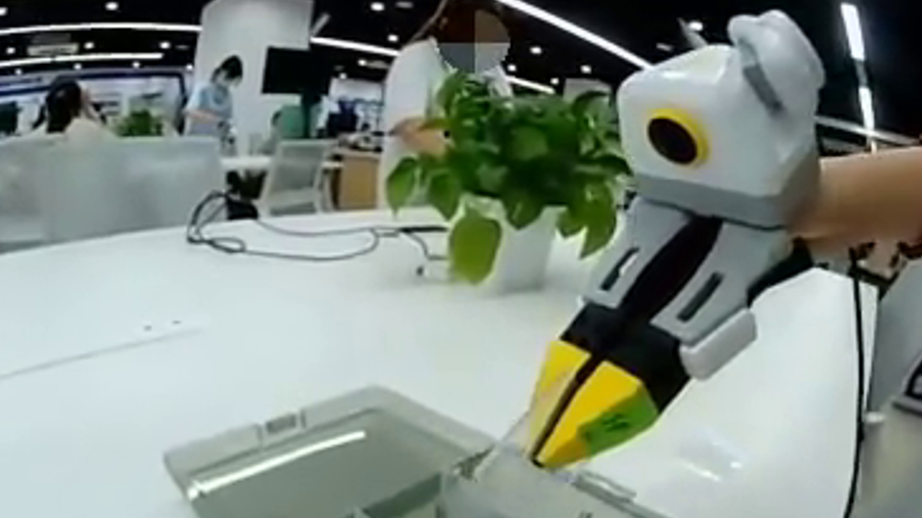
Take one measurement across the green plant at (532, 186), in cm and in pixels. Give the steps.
Physical size ≈ 29.7 cm
Endpoints: (398, 167), (615, 199)
Size in pixels = √((615 - 398)² + (199 - 167)²) = 219 px
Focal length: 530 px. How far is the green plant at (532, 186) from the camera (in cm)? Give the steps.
Depth = focal length × physical size / size in pixels = 530 × 29.7 / 219 = 71.9 cm
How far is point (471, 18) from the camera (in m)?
1.511
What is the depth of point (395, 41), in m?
5.324
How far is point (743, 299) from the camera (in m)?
0.191
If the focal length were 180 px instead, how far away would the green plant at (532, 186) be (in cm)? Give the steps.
Depth = focal length × physical size / size in pixels = 180 × 29.7 / 219 = 24.4 cm
